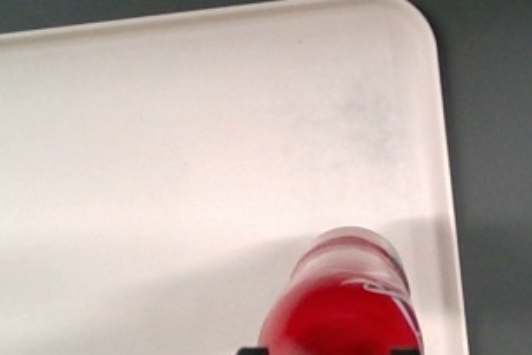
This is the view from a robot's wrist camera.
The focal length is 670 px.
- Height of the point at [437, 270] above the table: 0.000 m
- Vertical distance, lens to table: 0.365 m
